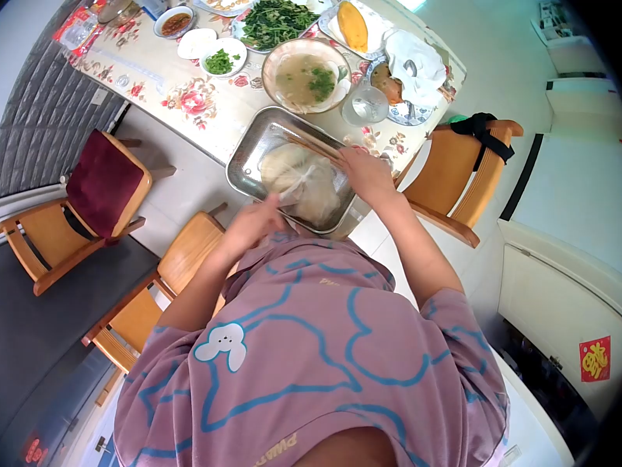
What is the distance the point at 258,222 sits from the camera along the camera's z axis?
37.3 cm

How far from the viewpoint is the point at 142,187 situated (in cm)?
76.8

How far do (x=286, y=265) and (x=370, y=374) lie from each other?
19.9cm

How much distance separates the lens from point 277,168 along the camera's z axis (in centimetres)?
45.7

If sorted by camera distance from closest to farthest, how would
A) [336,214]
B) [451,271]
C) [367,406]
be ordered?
[367,406] → [451,271] → [336,214]

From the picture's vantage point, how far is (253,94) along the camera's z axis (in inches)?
19.48

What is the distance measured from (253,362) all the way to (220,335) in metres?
0.066

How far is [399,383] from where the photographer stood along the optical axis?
167mm

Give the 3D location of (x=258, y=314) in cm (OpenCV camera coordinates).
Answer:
(-5.6, 8.8, 24.4)

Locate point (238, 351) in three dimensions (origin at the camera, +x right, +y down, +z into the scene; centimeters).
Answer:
(-7.1, 11.9, 21.2)

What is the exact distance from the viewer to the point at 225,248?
33.8 centimetres

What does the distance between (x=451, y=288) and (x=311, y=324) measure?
0.235m

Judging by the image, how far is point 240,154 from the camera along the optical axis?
1.673 ft

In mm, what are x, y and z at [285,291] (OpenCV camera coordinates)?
(-29, 68, 270)

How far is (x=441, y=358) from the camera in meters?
0.191

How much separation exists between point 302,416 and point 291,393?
22 mm

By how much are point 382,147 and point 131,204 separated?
952mm

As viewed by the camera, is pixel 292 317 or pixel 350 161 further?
pixel 350 161

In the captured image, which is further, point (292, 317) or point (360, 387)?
point (292, 317)

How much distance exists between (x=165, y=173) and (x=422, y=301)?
1.360m

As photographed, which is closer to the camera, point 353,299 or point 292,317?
point 292,317

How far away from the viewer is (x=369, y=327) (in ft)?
0.763

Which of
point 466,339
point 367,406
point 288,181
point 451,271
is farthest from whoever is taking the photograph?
point 288,181
